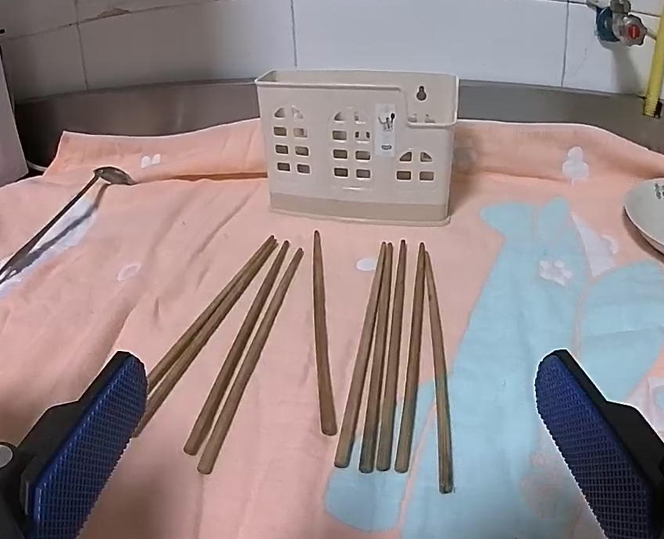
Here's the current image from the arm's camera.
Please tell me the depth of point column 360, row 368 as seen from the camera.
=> 0.32 metres or so.
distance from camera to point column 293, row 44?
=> Around 0.54 metres.
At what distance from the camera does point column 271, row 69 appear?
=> Close to 0.56 metres.
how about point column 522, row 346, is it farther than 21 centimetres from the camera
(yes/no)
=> yes
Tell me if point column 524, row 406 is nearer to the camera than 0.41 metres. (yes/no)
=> yes
